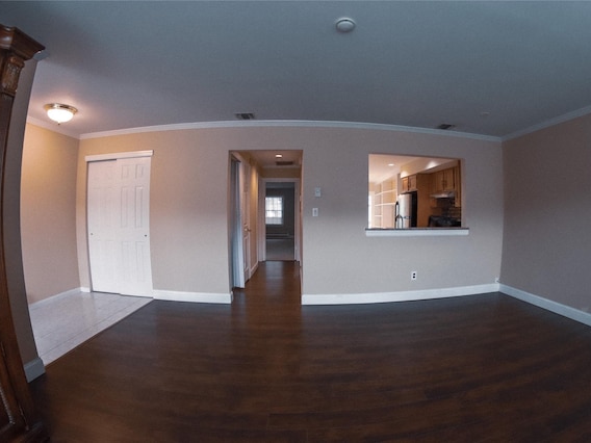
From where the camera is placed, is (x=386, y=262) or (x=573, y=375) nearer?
(x=573, y=375)

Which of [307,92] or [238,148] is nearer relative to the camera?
[307,92]

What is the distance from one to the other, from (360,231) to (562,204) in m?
2.34

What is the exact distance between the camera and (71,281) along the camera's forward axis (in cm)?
327

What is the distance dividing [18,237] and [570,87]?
474 centimetres

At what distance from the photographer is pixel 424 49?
1717 mm

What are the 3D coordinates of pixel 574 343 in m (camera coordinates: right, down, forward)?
(2.56, 1.13, 2.33)

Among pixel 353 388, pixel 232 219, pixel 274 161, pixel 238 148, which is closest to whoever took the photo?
pixel 353 388

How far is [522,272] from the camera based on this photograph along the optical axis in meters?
3.41

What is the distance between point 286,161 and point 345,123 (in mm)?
2239

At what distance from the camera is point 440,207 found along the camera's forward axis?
534 centimetres

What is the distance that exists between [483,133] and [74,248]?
613 cm

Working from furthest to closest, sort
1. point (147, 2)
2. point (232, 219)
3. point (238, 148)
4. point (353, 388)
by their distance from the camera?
point (232, 219), point (238, 148), point (353, 388), point (147, 2)

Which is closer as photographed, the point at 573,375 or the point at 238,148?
the point at 573,375

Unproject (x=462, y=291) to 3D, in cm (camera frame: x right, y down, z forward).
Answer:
(237, 100, 353)

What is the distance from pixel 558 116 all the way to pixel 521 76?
147cm

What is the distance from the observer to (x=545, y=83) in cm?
222

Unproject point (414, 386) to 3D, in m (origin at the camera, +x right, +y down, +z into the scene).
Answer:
(0.82, 1.14, 1.69)

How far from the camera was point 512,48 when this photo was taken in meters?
1.74

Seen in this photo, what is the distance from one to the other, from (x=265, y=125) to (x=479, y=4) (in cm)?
215

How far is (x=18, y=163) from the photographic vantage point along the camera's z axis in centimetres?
156

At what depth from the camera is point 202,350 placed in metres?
2.03

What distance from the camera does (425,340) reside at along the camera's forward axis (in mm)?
2305
